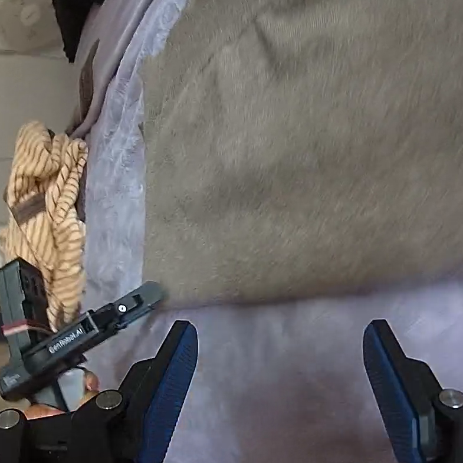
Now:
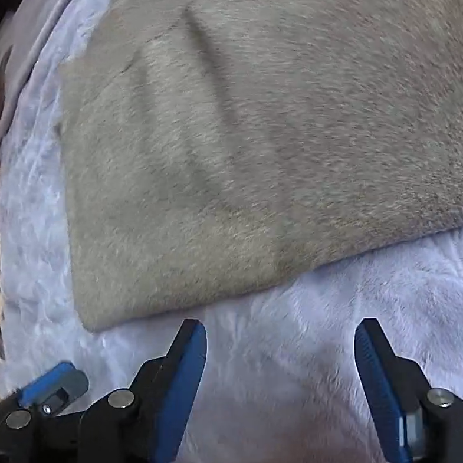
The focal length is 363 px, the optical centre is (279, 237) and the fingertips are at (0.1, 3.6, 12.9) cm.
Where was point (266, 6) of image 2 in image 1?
[323, 20]
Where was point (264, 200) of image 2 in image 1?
[307, 206]
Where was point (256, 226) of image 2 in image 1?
[299, 231]
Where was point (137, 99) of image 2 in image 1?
[209, 101]
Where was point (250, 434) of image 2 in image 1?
[279, 434]
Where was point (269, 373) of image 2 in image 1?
[297, 378]
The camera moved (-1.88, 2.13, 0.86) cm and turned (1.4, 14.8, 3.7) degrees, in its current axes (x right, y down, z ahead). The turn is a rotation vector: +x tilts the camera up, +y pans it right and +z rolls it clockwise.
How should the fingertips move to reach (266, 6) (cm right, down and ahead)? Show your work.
Match in image 1: (323, 20)
Lens distortion: too large to triangulate
Depth: about 17.2 cm
Right of the camera: about -0.7 cm
Down from the camera: about -12.8 cm
From the fingertips = (right, down, depth) - fingertips = (-0.7, -12.8, 17.2) - (0.1, 3.6, 12.9) = (-0.8, -16.4, 4.3) cm
Would closing now pinch that exact spot? no
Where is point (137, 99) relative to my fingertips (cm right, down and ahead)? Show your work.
Match in image 1: (209, 101)
Lens distortion: too large to triangulate
Depth: about 23.6 cm
Right of the camera: about -10.3 cm
Down from the camera: about -10.0 cm
From the fingertips = (right, down, depth) - fingertips = (-10.3, -10.0, 23.6) - (0.1, 3.6, 12.9) = (-10.4, -13.6, 10.7) cm
Would closing now pinch that exact spot? no
